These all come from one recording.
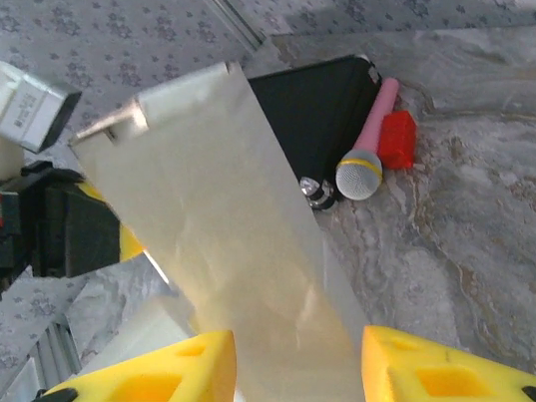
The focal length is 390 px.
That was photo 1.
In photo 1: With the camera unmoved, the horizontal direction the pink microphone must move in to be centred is left.
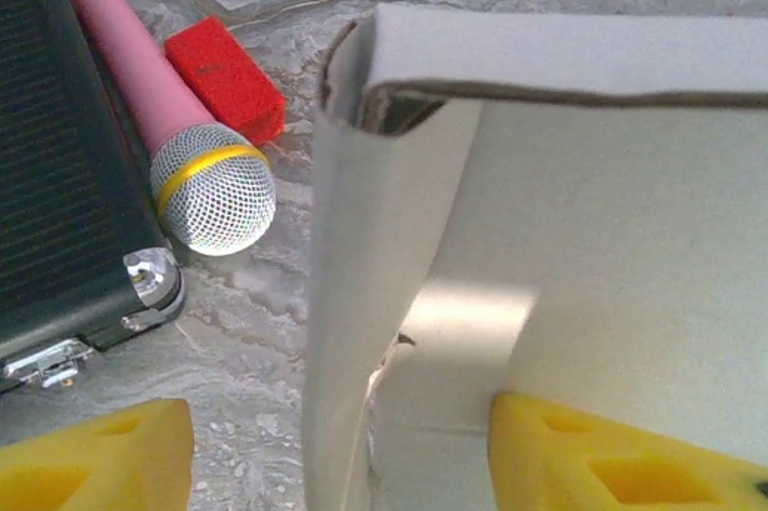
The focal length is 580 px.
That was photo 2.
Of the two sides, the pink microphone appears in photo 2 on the left.
